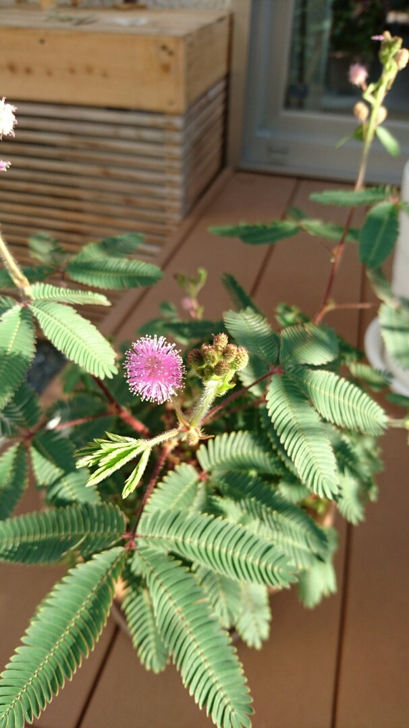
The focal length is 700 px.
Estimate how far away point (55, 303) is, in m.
0.224
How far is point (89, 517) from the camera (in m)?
0.219
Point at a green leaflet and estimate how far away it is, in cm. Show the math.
Position in the image: (216, 546)
Opposite edges: (140, 519), (291, 573)
Span in pixels = sqrt((291 - 140)^2 + (573 - 519)^2) = 160 px
Actual span ≈ 4.8 cm
Distance = focal length * actual span / span in pixels = 700 * 4.8 / 160 = 21.0 cm
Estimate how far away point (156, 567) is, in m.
0.208
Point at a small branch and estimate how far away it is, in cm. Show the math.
Position in the image: (240, 393)
Opposite edges: (202, 422), (279, 366)
Span in pixels = sqrt((279 - 202)^2 + (422 - 366)^2) = 95 px
Actual span ≈ 3.0 cm
Distance = focal length * actual span / span in pixels = 700 * 3.0 / 95 = 22.1 cm
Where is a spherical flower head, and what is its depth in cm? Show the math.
Position in the image: (154, 369)
Opposite edges: (145, 337), (163, 401)
Span in pixels = sqrt((163 - 145)^2 + (401 - 337)^2) = 66 px
Actual span ≈ 1.8 cm
Distance = focal length * actual span / span in pixels = 700 * 1.8 / 66 = 19.1 cm
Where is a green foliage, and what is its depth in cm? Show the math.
Position in the image: (302, 436)
Opposite edges: (275, 376), (330, 497)
Span in pixels = sqrt((330 - 275)^2 + (497 - 376)^2) = 133 px
Actual span ≈ 3.9 cm
Distance = focal length * actual span / span in pixels = 700 * 3.9 / 133 = 20.5 cm
